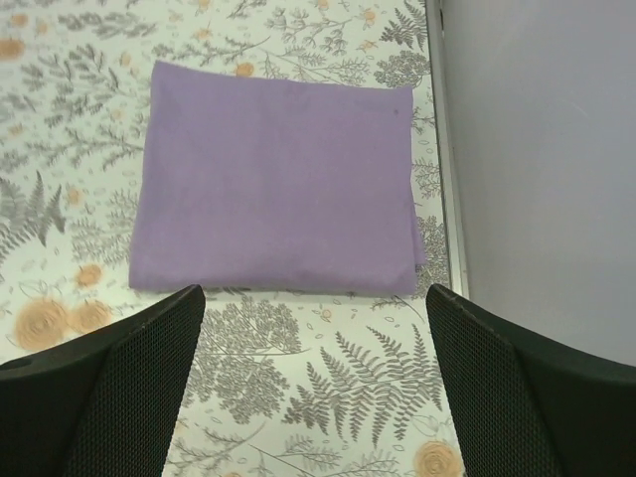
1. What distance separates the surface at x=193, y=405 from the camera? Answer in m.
0.329
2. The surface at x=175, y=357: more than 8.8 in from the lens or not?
No.
